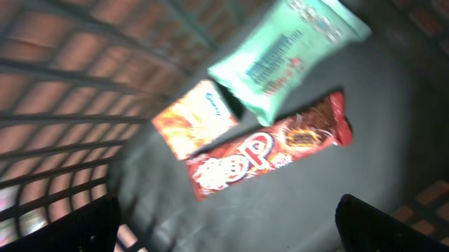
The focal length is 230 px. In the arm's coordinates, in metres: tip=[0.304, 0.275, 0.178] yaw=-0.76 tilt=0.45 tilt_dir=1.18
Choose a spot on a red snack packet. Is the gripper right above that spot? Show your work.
Red snack packet: pixel (264, 150)
Where the gripper would land: (249, 154)
Gap right in the image: about 0.014 m
Gap up in the image: about 0.004 m
Image right, in the arm's axes = (cos(yaw), sin(yaw)) = (cos(-0.76), sin(-0.76)) = (0.725, -0.689)
Image up, in the arm's axes = (-sin(yaw), cos(yaw)) = (0.689, 0.725)
Move = gap right * image right + gap up * image up = 0.014 * (0.725, -0.689) + 0.004 * (0.689, 0.725) = (0.013, -0.007) m
Target = tip + move = (0.304, 0.275) + (0.013, -0.007) = (0.317, 0.268) m
Length of the move = sqrt(0.013^2 + (-0.007)^2) = 0.015 m
Lined up (within 0.02 m)? 0.015 < 0.02, so yes
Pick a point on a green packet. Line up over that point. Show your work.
Green packet: pixel (306, 28)
Where the gripper would land: (249, 154)
Gap right in the image: about 0.050 m
Gap up in the image: about 0.116 m
Image right, in the arm's axes = (cos(yaw), sin(yaw)) = (cos(-0.76), sin(-0.76)) = (0.725, -0.689)
Image up, in the arm's axes = (-sin(yaw), cos(yaw)) = (0.689, 0.725)
Move = gap right * image right + gap up * image up = 0.050 * (0.725, -0.689) + 0.116 * (0.689, 0.725) = (0.116, 0.050) m
Target = tip + move = (0.304, 0.275) + (0.116, 0.050) = (0.420, 0.325) m
Length of the move = sqrt(0.116^2 + 0.050^2) = 0.126 m
Already lined up (within 0.02 m)? 0.126 >= 0.02, so no
